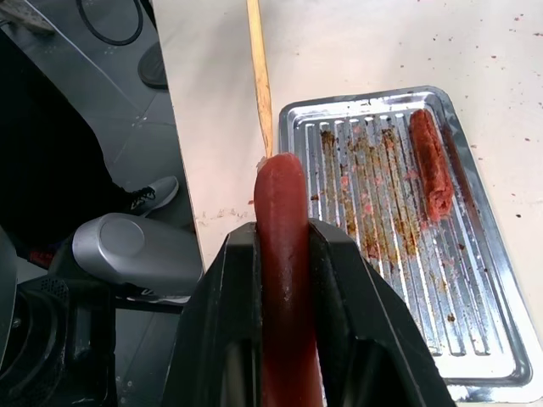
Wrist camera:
What's the depth of the sausage at (x=283, y=280) in this frame? I need it in centimeters. It may not be in the frame, in which case answer "NOT_FOUND".
8.3 centimetres
